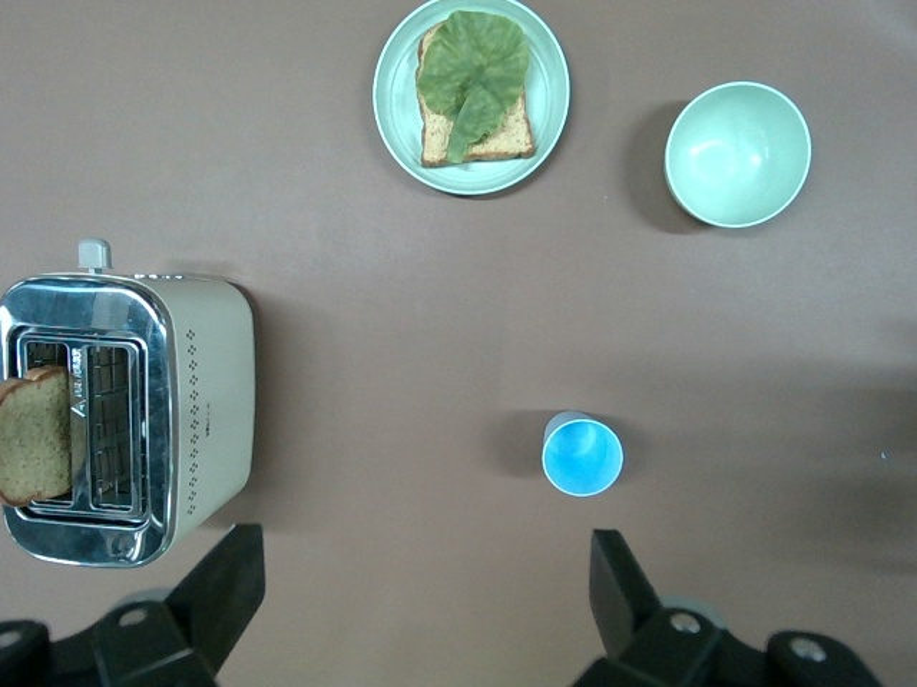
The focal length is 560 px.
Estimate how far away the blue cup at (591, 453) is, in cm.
57.4
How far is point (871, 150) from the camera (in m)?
0.568
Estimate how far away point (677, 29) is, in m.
0.565
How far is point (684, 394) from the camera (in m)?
0.608
